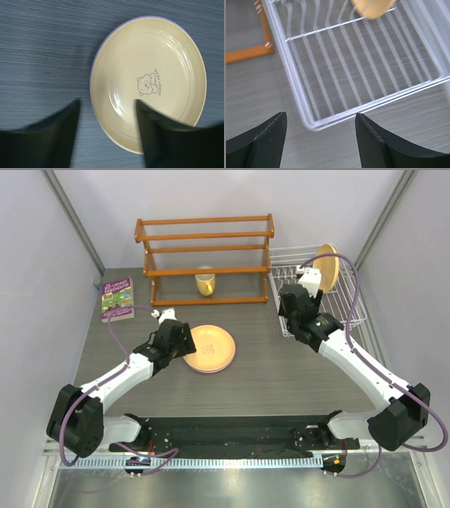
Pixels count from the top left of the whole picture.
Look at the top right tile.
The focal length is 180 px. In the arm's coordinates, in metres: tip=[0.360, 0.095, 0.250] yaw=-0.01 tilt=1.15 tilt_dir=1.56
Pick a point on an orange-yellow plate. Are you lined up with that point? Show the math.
Orange-yellow plate: at (377, 1)
Where the gripper would land if lowered straight down: (321, 136)
Gap right in the image ~ 0.115 m
Gap up in the image ~ 0.273 m
Image right, in the arm's axes = (cos(yaw), sin(yaw)) = (cos(-0.01), sin(-0.01)) = (1.000, -0.010)
Image up, in the arm's axes = (-sin(yaw), cos(yaw)) = (0.010, 1.000)
Move = gap right * image right + gap up * image up = 0.115 * (1.000, -0.010) + 0.273 * (0.010, 1.000) = (0.118, 0.272) m
Goal = tip + move = (0.360, 0.095) + (0.118, 0.272) = (0.478, 0.367) m
Length of the move = sqrt(0.118**2 + 0.272**2) = 0.296 m
Lined up (within 0.02 m)? 0.296 >= 0.02, so no
